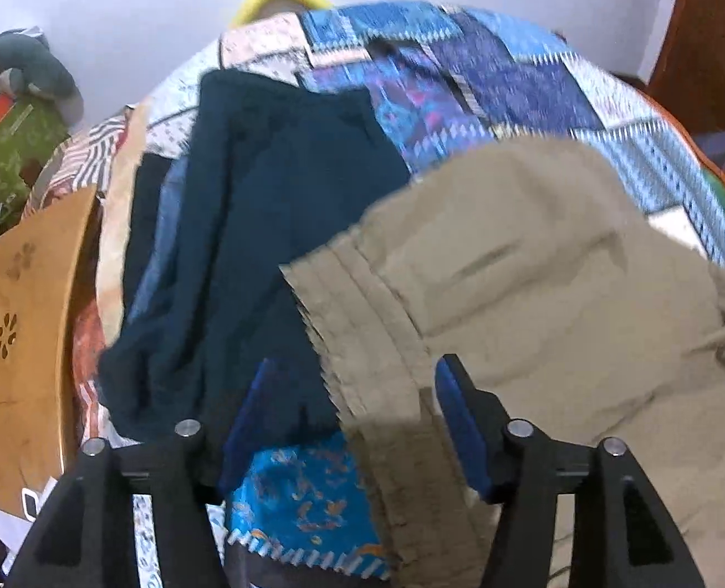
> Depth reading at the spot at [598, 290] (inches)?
7.0
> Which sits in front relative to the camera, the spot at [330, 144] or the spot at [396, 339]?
spot at [396, 339]
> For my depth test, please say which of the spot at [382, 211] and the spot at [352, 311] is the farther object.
spot at [382, 211]
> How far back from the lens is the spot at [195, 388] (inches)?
8.1
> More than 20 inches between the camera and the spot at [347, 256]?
no
